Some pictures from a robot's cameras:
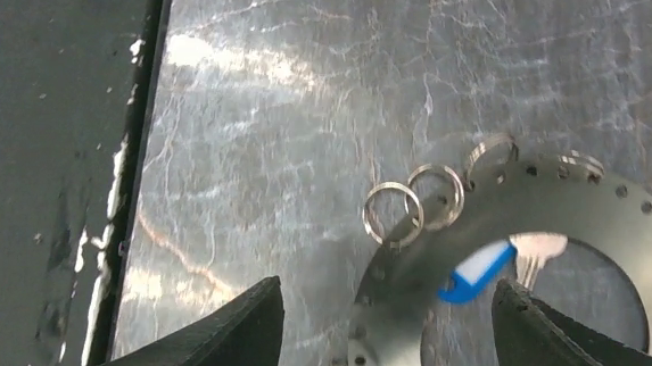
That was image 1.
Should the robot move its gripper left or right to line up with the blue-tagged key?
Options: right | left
right
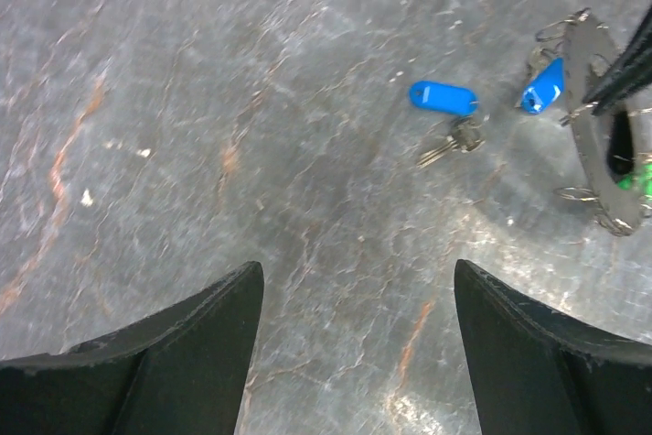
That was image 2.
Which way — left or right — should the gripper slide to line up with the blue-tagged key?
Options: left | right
right
